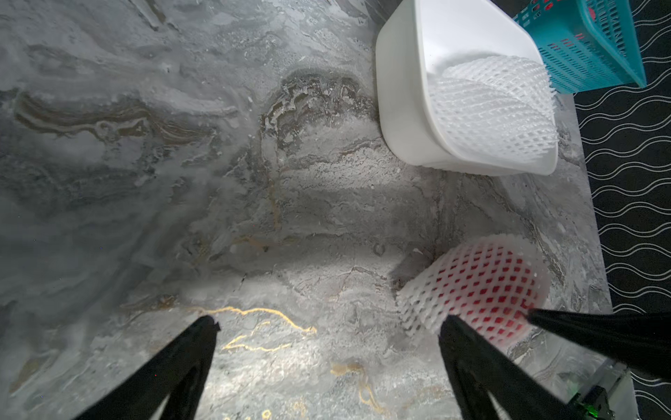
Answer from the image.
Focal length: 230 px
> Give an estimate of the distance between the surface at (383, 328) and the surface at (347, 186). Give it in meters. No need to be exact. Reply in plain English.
From the surface at (383, 328) to the surface at (347, 186) it is 0.12m.
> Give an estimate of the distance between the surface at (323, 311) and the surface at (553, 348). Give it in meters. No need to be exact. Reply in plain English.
From the surface at (323, 311) to the surface at (553, 348) it is 0.40m.
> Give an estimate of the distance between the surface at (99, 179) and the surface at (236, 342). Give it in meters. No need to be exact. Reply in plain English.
From the surface at (99, 179) to the surface at (236, 342) it is 0.12m.
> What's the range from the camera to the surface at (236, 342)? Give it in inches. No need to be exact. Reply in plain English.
The surface at (236, 342) sits 6in from the camera.
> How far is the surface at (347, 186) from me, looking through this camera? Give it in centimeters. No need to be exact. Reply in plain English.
The camera sees the surface at (347, 186) at a depth of 20cm.
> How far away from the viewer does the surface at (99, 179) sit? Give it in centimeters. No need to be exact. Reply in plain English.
Along the camera's viewing axis, the surface at (99, 179) is 12cm out.
